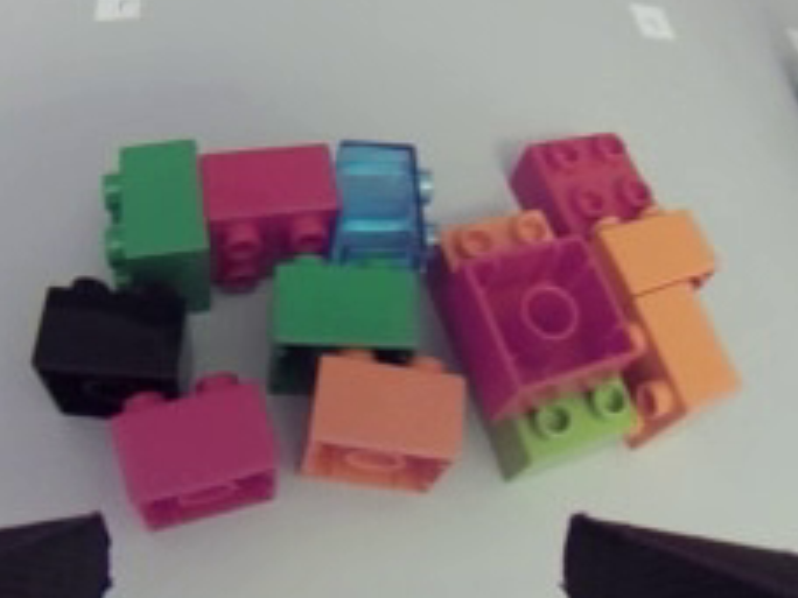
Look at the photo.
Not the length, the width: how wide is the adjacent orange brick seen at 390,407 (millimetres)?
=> 31 mm.
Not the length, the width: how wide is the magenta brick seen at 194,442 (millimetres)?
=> 29 mm.
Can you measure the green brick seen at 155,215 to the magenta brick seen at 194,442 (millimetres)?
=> 54 mm.
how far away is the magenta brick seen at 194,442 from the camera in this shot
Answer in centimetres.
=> 15.6 cm.
